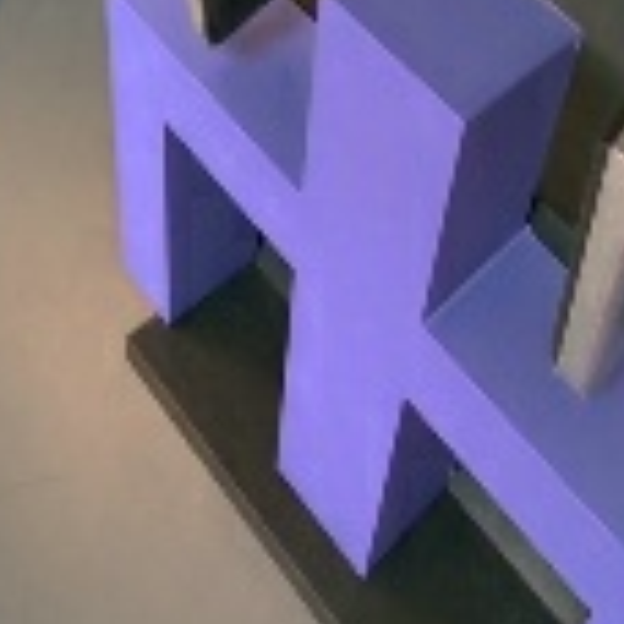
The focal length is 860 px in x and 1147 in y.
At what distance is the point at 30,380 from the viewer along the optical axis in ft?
0.964

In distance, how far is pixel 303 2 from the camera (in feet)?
0.628

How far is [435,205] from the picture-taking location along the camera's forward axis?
0.131 meters

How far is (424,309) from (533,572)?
3.16 inches

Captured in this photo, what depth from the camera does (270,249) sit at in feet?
0.780

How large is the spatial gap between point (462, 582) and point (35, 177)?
7.20 inches

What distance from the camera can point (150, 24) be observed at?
179 millimetres

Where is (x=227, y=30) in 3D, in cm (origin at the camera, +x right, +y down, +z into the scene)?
(-1.7, -4.2, 17.0)

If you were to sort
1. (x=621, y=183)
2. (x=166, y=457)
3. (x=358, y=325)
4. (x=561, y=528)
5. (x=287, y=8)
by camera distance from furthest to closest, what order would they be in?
(x=166, y=457)
(x=287, y=8)
(x=358, y=325)
(x=561, y=528)
(x=621, y=183)

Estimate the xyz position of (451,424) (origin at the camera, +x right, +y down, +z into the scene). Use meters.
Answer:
(0.024, 0.015, 0.148)

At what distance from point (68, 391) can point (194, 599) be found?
0.230ft

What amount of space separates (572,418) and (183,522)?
0.149 metres

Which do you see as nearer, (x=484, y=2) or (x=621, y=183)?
(x=621, y=183)

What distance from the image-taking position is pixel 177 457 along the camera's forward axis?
0.261 meters

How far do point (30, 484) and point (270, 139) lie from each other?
0.169m

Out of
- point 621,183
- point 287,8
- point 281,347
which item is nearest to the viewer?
point 621,183

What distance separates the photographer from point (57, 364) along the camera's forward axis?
0.944 feet

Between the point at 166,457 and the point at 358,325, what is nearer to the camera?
the point at 358,325

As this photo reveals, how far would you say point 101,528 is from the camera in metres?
0.275

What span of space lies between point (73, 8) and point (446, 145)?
0.203 m

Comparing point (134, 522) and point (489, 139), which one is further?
point (134, 522)

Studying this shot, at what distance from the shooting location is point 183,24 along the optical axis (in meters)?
0.180

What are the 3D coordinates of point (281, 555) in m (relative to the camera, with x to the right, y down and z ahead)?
(-0.007, 0.042, 0.198)
